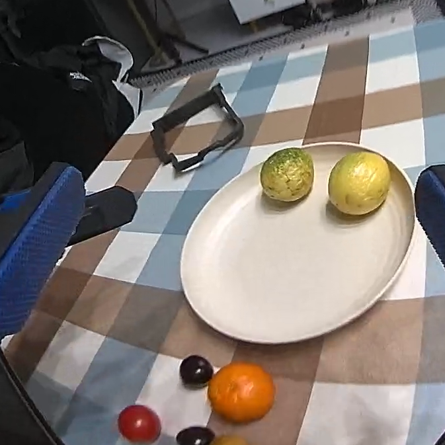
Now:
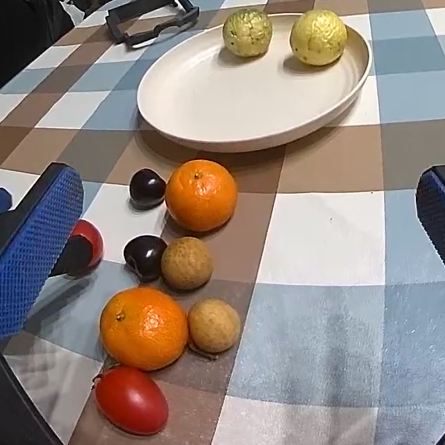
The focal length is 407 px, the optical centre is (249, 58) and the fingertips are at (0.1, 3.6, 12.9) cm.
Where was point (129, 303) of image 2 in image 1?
out of view
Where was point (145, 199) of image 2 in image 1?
[194, 383]
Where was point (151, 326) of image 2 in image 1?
out of view
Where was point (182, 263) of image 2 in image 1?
out of view
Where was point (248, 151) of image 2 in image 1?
[288, 342]
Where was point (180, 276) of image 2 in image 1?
out of view
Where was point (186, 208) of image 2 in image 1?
[227, 412]
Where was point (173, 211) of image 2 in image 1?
[216, 410]
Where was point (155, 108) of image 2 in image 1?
[198, 288]
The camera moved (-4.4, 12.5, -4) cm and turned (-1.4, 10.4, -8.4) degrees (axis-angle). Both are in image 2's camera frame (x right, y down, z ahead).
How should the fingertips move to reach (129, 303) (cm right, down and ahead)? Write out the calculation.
In image 1: out of view, so can't triangulate
Estimated depth: about 15.6 cm
Right of the camera: about -5.5 cm
Down from the camera: about 11.2 cm
Offset = (right, down, depth) - fingertips = (-5.5, 11.2, 15.6) - (0.1, 3.6, 12.9) = (-5.6, 7.6, 2.7) cm
Would closing now pinch that exact spot? no
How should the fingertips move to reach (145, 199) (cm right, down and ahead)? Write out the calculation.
In image 1: (194, 383)
Lens distortion: too large to triangulate
Estimated depth: about 25.4 cm
Right of the camera: about -7.0 cm
Down from the camera: about 9.4 cm
Offset = (right, down, depth) - fingertips = (-7.0, 9.4, 25.4) - (0.1, 3.6, 12.9) = (-7.1, 5.8, 12.5) cm
Would closing now pinch that exact spot? no
